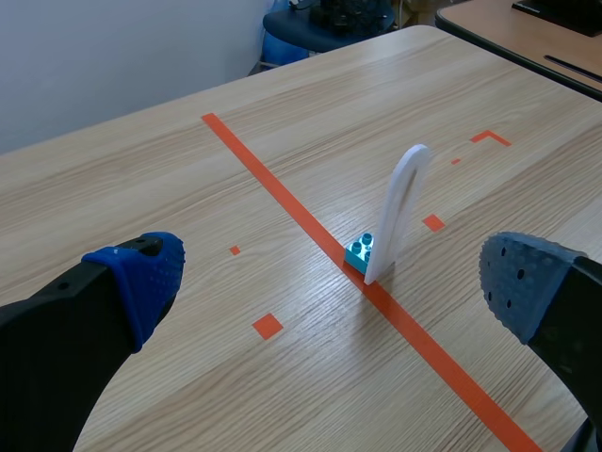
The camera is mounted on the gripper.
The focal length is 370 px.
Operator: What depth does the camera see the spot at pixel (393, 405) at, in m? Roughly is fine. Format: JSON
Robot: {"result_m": 0.28}
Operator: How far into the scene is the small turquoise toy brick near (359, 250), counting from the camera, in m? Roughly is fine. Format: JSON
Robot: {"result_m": 0.36}
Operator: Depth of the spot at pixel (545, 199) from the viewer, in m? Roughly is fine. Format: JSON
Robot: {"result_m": 0.44}
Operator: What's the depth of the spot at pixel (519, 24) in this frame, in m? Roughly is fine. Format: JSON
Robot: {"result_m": 0.78}
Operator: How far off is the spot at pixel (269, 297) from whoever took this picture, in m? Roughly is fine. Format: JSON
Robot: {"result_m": 0.34}
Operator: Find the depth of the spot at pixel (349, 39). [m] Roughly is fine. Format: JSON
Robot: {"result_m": 1.43}
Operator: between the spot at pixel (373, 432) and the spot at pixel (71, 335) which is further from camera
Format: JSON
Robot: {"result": "spot at pixel (373, 432)"}
